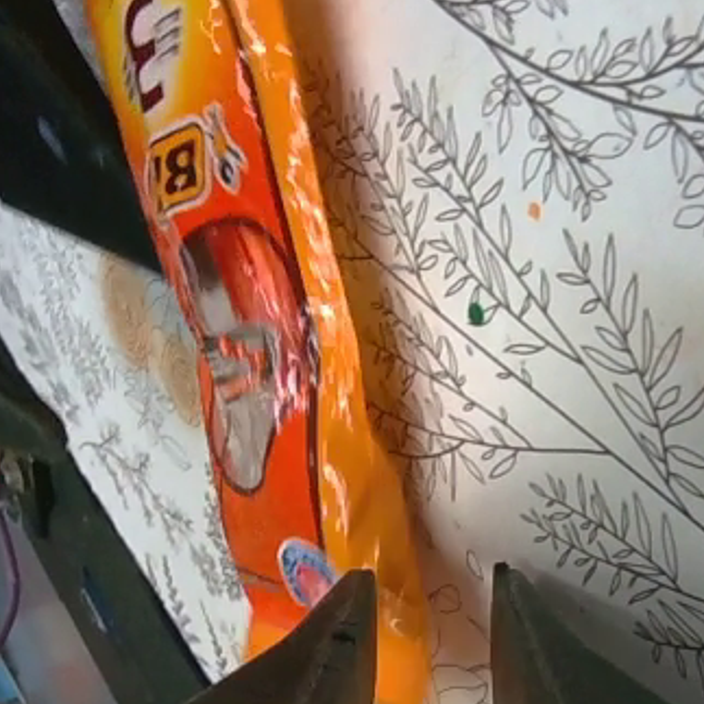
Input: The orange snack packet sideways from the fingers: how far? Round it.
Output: 4 centimeters to the left
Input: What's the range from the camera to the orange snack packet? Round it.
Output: approximately 15 centimeters
